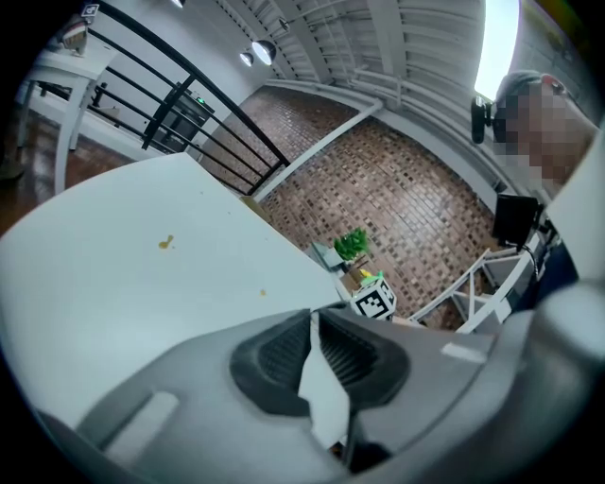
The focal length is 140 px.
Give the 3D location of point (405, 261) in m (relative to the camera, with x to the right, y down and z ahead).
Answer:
(0.863, 0.212, 1.107)

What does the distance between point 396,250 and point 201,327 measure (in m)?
1.39

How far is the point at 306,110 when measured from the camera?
6.781ft

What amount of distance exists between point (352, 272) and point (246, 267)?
76.0 cm

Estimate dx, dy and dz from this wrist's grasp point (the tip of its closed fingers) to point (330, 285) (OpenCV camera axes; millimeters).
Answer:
(97, 169, 517)

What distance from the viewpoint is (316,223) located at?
153.9cm

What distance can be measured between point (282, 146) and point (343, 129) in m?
1.04

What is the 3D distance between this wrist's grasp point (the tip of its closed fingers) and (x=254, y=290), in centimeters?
19.1

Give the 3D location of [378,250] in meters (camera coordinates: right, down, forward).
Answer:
(0.654, 0.125, 1.224)

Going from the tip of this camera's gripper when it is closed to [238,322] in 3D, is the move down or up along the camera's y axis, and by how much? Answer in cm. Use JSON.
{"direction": "down", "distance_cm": 7.6}

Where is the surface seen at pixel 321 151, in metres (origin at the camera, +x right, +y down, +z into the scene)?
(0.191, -1.132, 1.707)

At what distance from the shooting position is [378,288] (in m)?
0.25

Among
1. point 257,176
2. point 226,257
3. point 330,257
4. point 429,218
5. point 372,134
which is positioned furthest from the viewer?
point 257,176

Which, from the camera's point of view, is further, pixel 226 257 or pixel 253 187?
pixel 253 187

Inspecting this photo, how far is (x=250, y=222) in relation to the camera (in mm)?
413

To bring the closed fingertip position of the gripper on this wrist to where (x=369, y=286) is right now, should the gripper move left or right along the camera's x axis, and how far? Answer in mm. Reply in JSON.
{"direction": "right", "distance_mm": 119}

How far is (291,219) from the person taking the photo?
66.02 inches

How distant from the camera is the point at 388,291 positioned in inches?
10.40

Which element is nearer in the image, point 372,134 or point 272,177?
point 372,134

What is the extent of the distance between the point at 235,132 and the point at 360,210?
383.9 cm

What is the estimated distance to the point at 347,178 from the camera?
149.2cm

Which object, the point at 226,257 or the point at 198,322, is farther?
the point at 226,257

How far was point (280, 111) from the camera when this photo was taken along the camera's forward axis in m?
2.41

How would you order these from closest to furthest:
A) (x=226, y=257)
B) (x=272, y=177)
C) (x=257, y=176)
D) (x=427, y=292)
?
1. (x=226, y=257)
2. (x=427, y=292)
3. (x=272, y=177)
4. (x=257, y=176)

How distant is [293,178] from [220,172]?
2.18 metres

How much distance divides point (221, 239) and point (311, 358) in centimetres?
30.9

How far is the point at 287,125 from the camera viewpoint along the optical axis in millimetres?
2156
